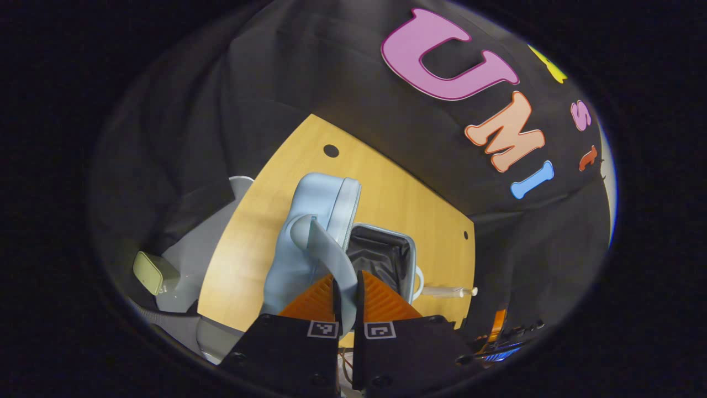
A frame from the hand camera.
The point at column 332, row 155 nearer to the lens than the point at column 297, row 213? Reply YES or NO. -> NO
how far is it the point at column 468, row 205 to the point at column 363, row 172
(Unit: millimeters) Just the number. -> 631
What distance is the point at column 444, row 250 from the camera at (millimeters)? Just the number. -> 675
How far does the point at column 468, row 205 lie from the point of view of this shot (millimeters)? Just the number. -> 804
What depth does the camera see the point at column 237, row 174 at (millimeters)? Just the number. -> 947
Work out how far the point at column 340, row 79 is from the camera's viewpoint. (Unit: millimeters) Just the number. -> 395
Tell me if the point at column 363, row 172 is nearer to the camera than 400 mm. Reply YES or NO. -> NO
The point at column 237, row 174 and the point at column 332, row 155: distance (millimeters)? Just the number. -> 782
